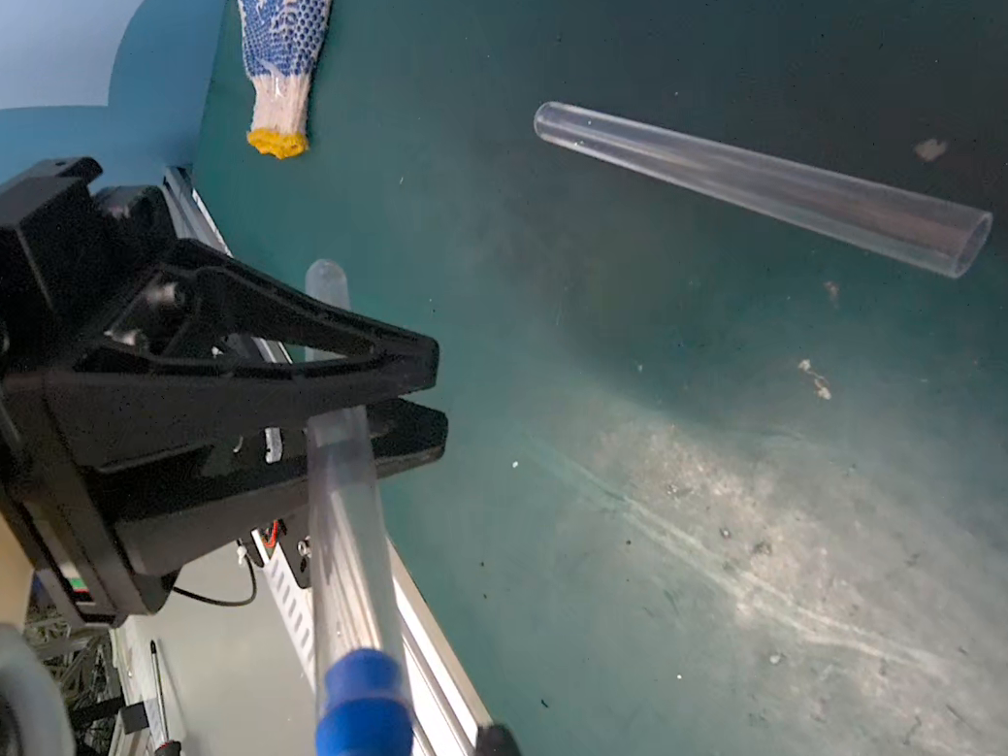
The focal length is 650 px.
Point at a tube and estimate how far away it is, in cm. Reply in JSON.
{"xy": [933, 233], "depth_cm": 16.4}
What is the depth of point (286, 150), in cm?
42.3
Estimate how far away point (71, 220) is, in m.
0.15
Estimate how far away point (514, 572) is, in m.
0.28
